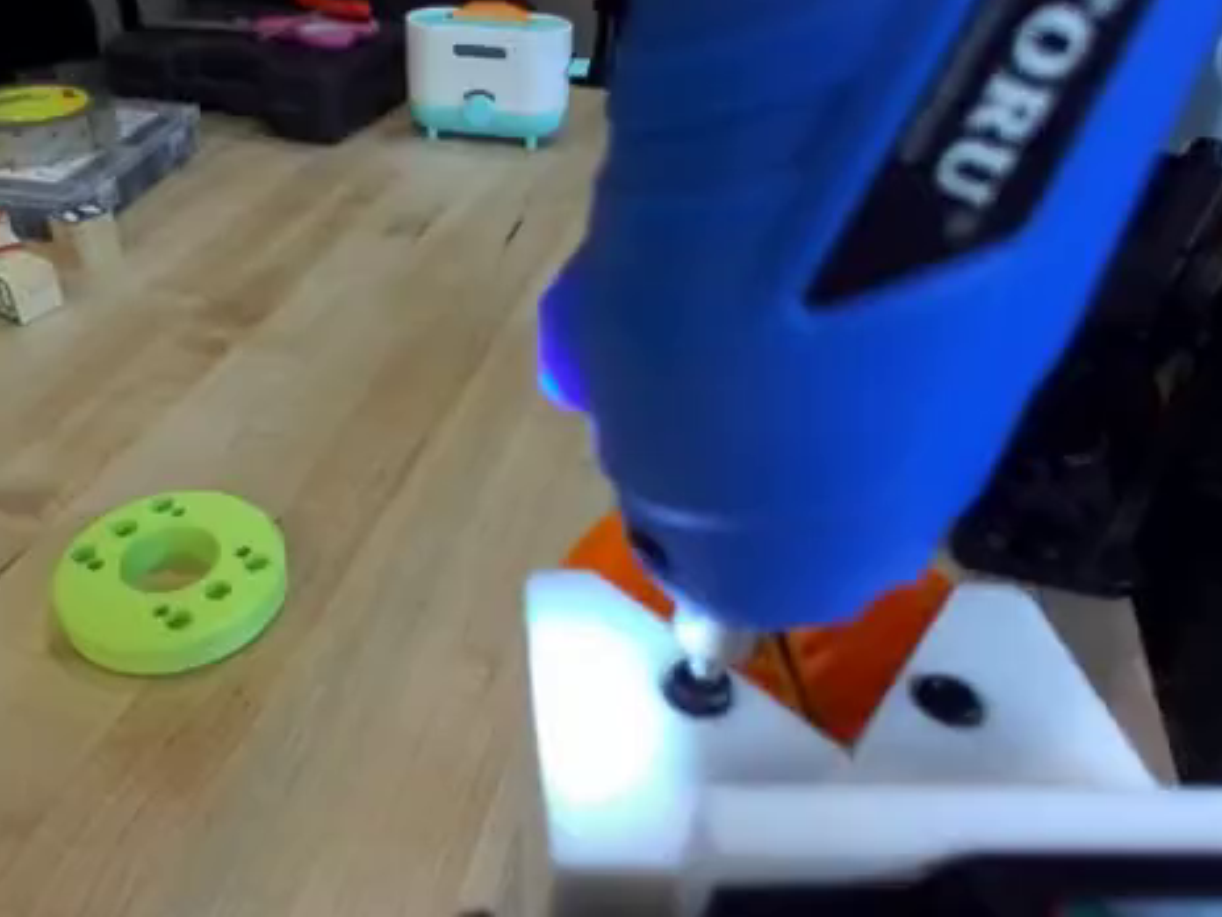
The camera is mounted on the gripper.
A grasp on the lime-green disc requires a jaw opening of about 3.4 in.
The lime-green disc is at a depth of 15.4 in.
